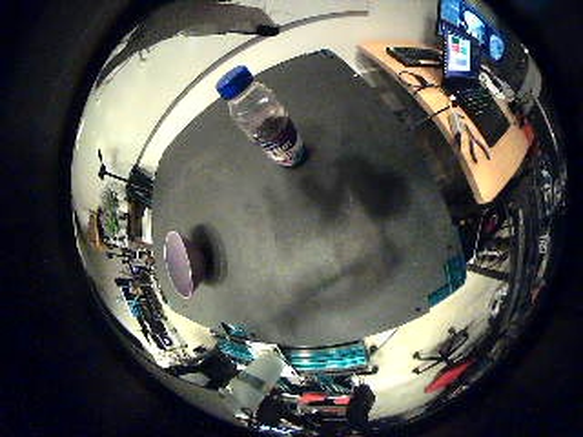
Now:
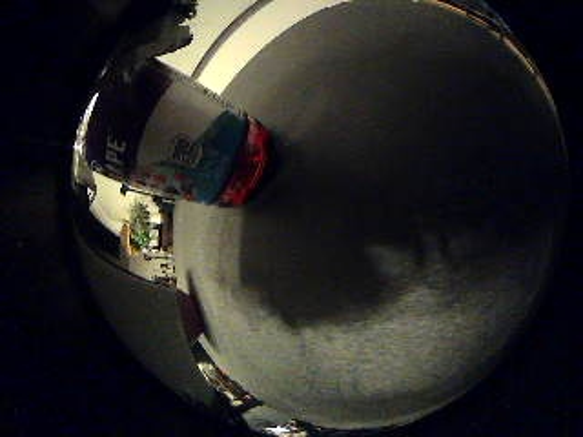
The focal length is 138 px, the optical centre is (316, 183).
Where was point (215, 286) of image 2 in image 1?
[241, 213]
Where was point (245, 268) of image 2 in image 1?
[264, 195]
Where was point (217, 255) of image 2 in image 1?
[245, 197]
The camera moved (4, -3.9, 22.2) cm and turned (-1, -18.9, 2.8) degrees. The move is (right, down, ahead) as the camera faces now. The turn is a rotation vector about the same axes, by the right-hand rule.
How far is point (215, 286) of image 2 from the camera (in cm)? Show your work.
In image 1: (241, 213)
Lens distortion: too large to triangulate
Depth by eye ≈ 10.0 cm
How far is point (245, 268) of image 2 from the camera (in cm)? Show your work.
In image 1: (264, 195)
Lens distortion: too large to triangulate
Depth by eye ≈ 8.4 cm
